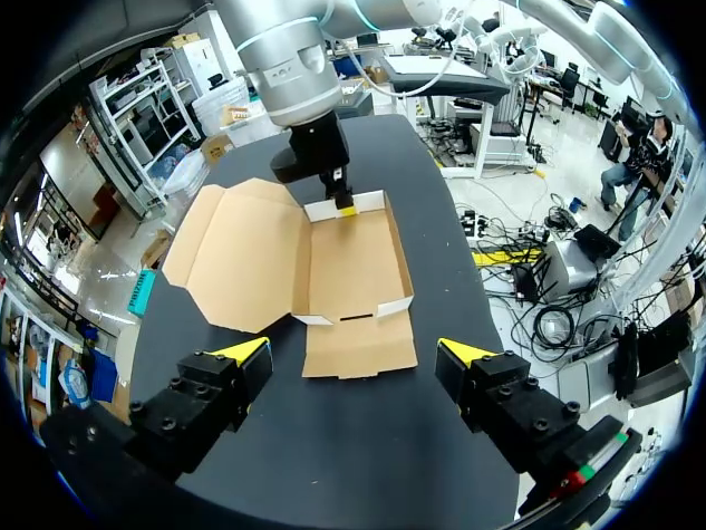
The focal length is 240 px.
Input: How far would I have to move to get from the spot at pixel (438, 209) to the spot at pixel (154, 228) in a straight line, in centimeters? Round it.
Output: 297cm
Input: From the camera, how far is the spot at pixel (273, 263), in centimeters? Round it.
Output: 30cm
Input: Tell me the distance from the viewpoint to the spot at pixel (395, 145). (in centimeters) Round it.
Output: 52cm
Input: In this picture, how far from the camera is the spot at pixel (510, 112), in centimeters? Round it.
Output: 126cm
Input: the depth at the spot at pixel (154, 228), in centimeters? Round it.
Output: 200cm
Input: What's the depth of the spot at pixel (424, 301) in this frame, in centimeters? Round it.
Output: 30cm
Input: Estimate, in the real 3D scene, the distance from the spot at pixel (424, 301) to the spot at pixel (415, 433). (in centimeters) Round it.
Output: 17cm
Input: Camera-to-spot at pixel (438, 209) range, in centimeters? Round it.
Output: 39cm
